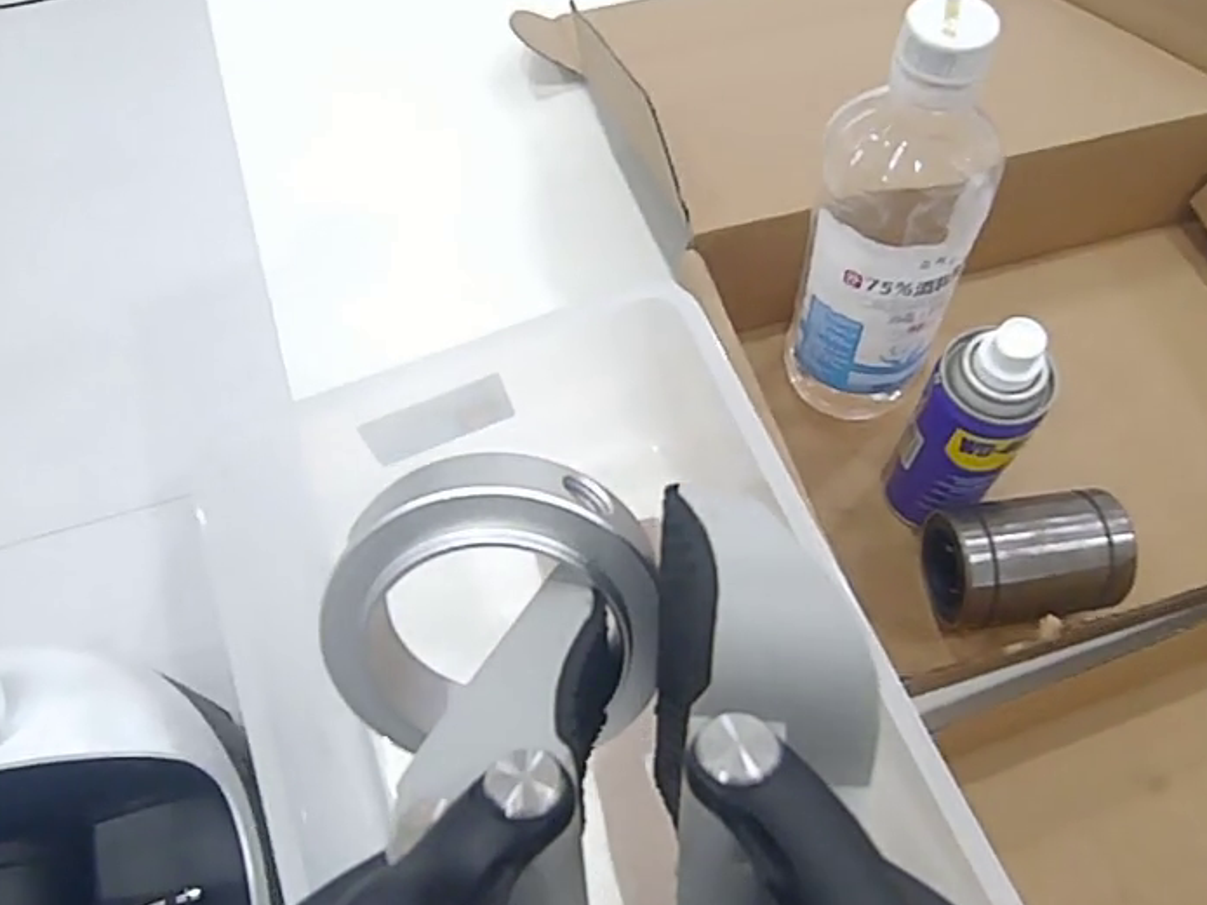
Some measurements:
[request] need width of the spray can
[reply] 1.6 inches.
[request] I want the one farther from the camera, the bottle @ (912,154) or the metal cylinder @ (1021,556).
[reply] The metal cylinder.
